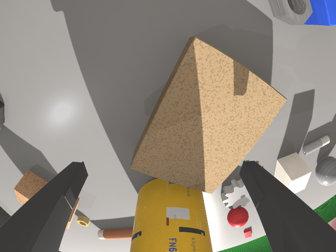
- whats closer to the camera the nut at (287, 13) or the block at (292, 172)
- the nut
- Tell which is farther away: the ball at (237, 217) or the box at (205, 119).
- the ball
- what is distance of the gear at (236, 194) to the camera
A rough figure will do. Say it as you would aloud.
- seventeen centimetres
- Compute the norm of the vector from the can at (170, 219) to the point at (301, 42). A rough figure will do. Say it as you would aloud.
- nineteen centimetres
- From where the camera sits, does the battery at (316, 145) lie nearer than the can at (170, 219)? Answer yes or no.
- no
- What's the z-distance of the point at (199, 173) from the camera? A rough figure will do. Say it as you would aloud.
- thirteen centimetres
